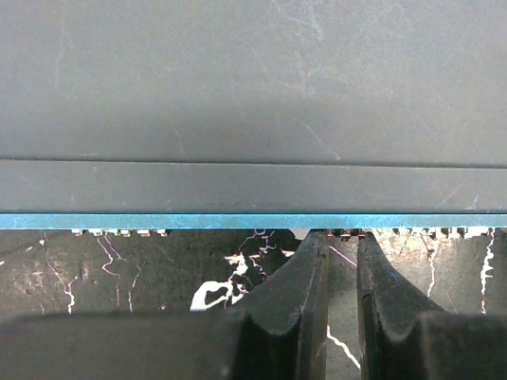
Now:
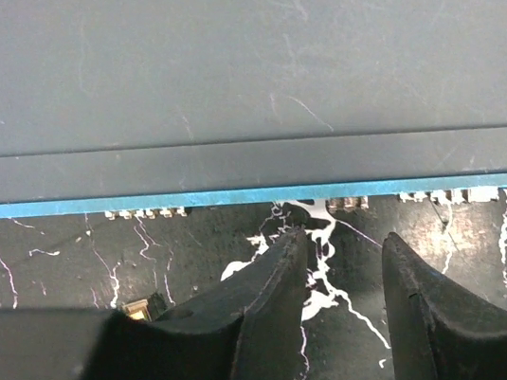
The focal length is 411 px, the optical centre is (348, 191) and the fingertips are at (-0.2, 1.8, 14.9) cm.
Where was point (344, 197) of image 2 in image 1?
[343, 228]
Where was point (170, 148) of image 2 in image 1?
[156, 163]
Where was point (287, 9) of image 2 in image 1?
[302, 26]
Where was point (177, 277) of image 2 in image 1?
[143, 295]
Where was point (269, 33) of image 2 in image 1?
[280, 49]
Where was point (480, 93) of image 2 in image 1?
[490, 133]
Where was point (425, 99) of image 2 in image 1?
[435, 134]
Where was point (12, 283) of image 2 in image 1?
out of view
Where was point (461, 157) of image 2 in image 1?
[466, 196]
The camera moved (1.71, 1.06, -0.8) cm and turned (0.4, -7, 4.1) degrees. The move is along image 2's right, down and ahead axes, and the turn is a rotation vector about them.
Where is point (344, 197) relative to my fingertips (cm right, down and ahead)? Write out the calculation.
In image 1: (343, 228)
Lens distortion: small
With the camera's turn undone = (343, 228) rotated by (-0.4, 7, -4.1) degrees = (396, 230)
Shift in x = 396 − 344 = 52 px
Pixels from centre = 396 − 348 = 48 px
Depth = (focal length × move right − pixels from centre × move ahead) ÷ shift = (411 × 1.71 − 48 × (-0.8)) ÷ 52 = (702.81 − (-38.4)) ÷ 52 = 741.21 ÷ 52 = 14.3 cm
Right of the camera = (x − centre x) × depth ÷ focal length = (344 − 348) × 14.3 ÷ 411 = -0.1 cm
Down from the camera = (y − centre y) × depth ÷ focal length = (197 − 191) × 14.3 ÷ 411 = 0.2 cm
Offset = (right, down, depth) − fingertips = (-0.1, 0.2, 14.3) − (-0.2, 1.8, 14.9) = (0.1, -1.6, -0.6) cm
Between the fingers? maybe
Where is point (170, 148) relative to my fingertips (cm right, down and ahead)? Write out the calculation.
In image 1: (156, 163)
Lens distortion: small
With the camera's turn undone = (156, 163) rotated by (-0.4, 7, -4.1) degrees = (213, 179)
Shift in x = 213 − 170 = 43 px
Pixels from centre = 213 − 348 = -135 px
Depth = (focal length × move right − pixels from centre × move ahead) ÷ shift = (411 × 1.71 − (-135) × (-0.8)) ÷ 43 = (702.81 − 108) ÷ 43 = 594.81 ÷ 43 = 13.8 cm
Right of the camera = (x − centre x) × depth ÷ focal length = (170 − 348) × 13.8 ÷ 411 = -6.0 cm
Down from the camera = (y − centre y) × depth ÷ focal length = (148 − 191) × 13.8 ÷ 411 = -1.4 cm
Offset = (right, down, depth) − fingertips = (-6.0, -1.4, 13.8) − (-0.2, 1.8, 14.9) = (-5.8, -3.2, -1.1) cm
Between the fingers? no
